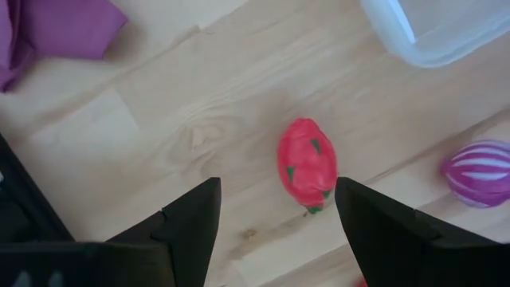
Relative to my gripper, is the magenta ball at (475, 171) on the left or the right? Easy: right.
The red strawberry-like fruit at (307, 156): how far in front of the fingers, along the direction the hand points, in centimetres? 7.9 cm forward.
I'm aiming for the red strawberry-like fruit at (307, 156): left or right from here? Going by the photo, right.
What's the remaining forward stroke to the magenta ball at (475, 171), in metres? 0.079 m.
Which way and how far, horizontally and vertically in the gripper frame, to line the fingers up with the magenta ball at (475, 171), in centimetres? Go 15.4 cm right and 2.8 cm down.
